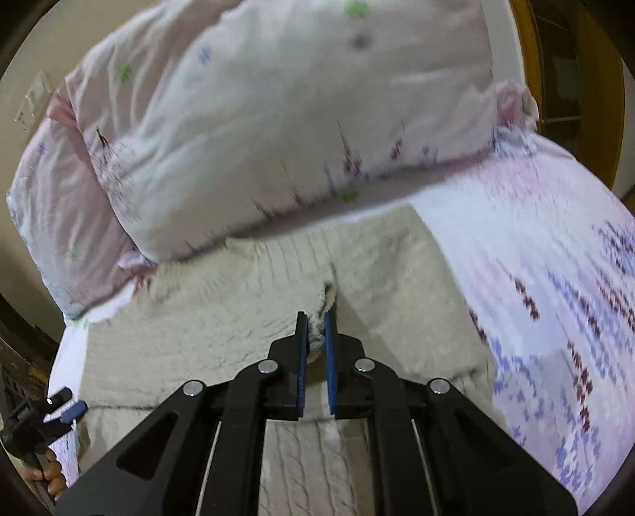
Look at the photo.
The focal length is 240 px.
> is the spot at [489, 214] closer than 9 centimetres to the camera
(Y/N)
N
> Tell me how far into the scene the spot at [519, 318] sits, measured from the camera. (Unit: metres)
Maybe 0.124 metres.
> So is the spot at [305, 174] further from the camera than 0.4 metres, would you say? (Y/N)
N
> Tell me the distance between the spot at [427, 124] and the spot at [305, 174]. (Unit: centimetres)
13.4 centimetres
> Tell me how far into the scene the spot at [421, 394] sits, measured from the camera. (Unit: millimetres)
Around 66 millimetres.
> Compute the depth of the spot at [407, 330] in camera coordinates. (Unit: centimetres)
About 12.7 centimetres from the camera.
